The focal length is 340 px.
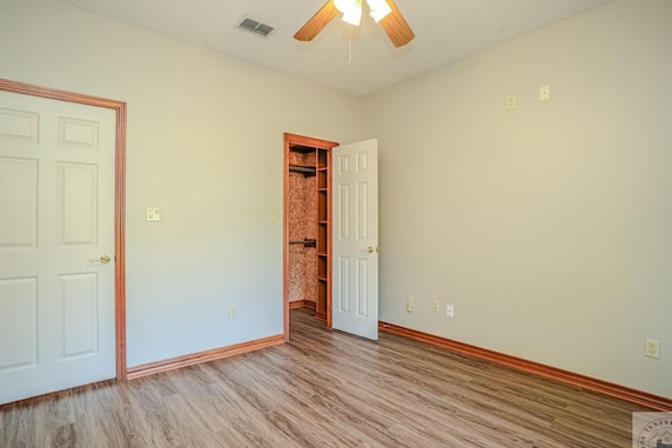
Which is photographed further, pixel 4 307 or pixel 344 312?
pixel 344 312

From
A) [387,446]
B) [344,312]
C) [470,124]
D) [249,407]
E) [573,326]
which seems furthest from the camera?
[344,312]

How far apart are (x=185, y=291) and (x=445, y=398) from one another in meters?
2.33

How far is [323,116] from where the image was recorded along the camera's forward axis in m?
4.14

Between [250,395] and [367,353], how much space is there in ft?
4.22

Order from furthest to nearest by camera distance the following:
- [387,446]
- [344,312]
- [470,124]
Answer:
1. [344,312]
2. [470,124]
3. [387,446]

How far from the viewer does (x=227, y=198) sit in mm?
3331

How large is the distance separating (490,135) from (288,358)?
2.86 metres

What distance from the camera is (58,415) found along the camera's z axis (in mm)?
2207

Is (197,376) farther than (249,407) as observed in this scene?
Yes

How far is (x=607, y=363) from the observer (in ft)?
8.72

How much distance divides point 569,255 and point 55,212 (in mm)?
4016

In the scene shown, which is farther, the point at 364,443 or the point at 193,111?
the point at 193,111

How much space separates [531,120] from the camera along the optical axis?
3027 millimetres

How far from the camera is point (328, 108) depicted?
4184 mm

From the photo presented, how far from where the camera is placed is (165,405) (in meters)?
2.38

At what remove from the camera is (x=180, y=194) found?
3024mm

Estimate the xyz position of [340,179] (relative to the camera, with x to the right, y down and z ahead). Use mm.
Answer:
(45, -543, 4153)

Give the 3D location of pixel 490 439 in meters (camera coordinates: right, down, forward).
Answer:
(0.91, 1.27, 2.07)

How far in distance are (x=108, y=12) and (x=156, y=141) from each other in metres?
1.01

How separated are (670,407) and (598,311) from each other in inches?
27.1

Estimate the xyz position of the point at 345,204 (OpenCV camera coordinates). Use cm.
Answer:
(11, -24, 408)

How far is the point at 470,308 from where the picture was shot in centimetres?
343
